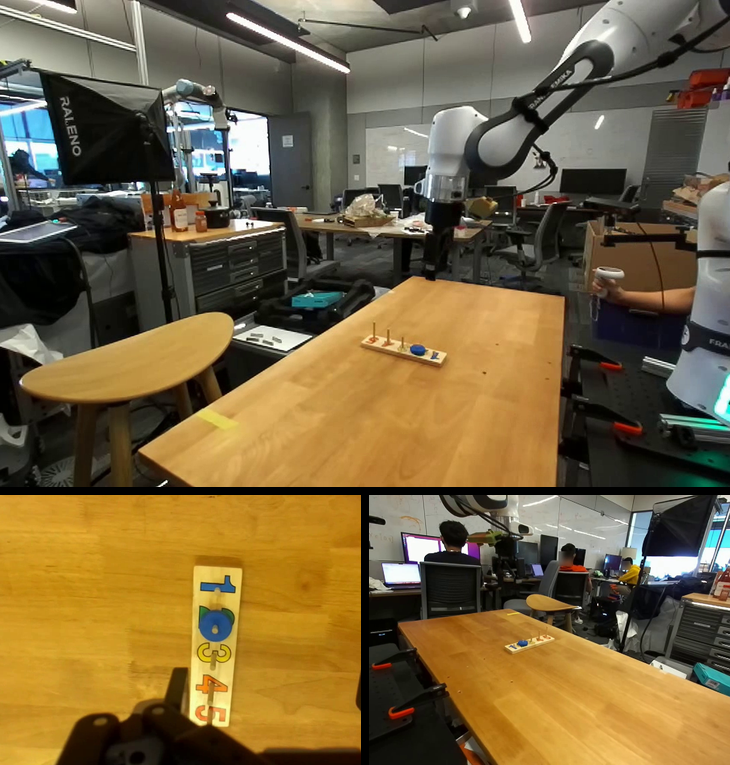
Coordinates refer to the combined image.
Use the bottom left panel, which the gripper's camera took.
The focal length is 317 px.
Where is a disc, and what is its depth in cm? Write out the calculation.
Location: (224, 626)
Endpoints: (204, 615), (226, 637)
Apparent span = sqrt((226 - 204)^2 + (637 - 615)^2) = 31 px
Actual span: about 3.7 cm
Distance from the camera = focal length * actual span / apparent span = 317 * 3.7 / 31 = 37.8 cm
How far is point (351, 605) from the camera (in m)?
0.366
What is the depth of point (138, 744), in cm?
11.0
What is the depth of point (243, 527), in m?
0.336
